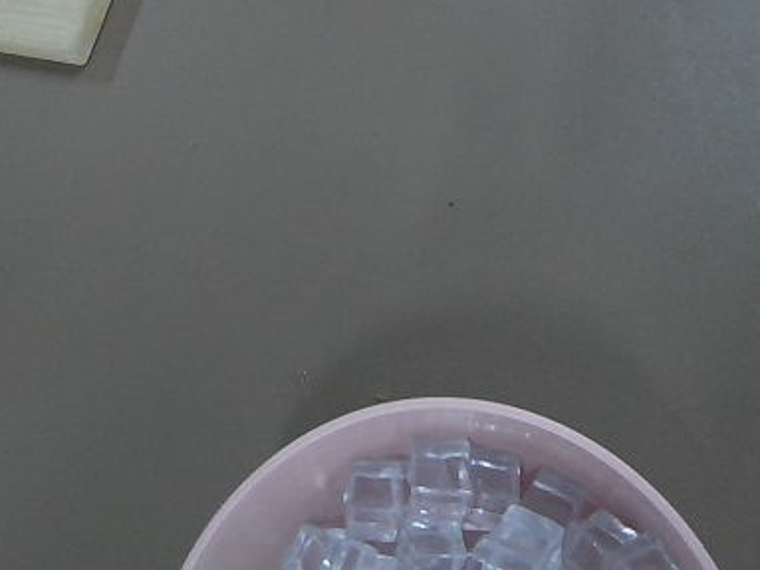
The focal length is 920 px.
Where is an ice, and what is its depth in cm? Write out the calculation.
Pixel: (378, 481)
Endpoints: (375, 461), (375, 541)
Apparent size = 541 - 461 = 80 px
Physical size ≈ 2.9 cm
Depth = focal length × physical size / apparent size = 920 × 2.9 / 80 = 33.4 cm
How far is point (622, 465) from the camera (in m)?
0.294
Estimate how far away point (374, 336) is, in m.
0.427
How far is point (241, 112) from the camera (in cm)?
48.3
